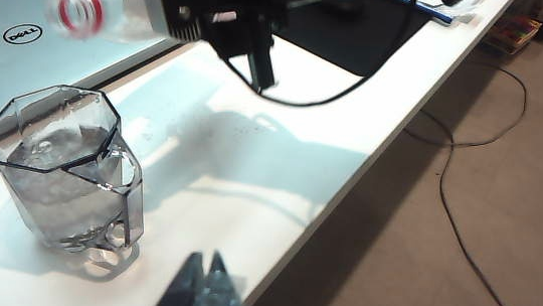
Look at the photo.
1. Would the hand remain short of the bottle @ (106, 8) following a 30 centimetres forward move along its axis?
No.
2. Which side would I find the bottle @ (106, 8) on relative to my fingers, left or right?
left
